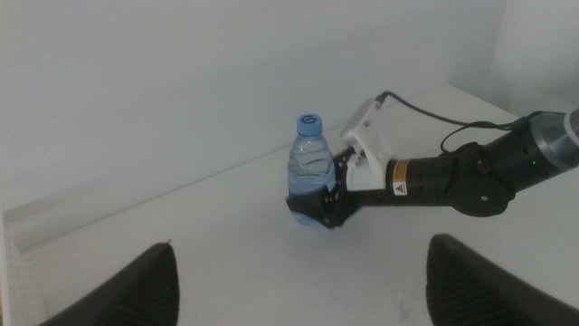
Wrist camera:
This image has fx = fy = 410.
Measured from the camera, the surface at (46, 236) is 60 cm away.
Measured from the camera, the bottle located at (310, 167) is 52 cm away.
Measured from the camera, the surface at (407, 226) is 57 cm away.
